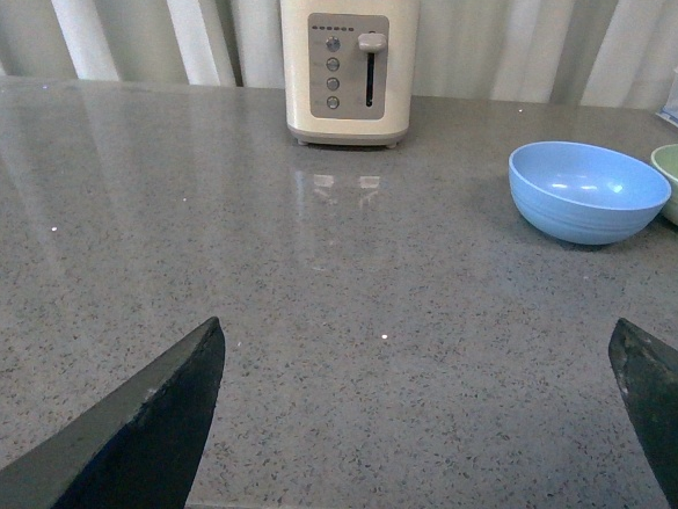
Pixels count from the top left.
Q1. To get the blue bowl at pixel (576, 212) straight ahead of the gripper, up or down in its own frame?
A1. down

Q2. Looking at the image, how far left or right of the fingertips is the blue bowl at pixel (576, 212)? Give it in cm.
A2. 15.5 cm right

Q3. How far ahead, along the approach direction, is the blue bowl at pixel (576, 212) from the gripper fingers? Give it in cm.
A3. 24.8 cm

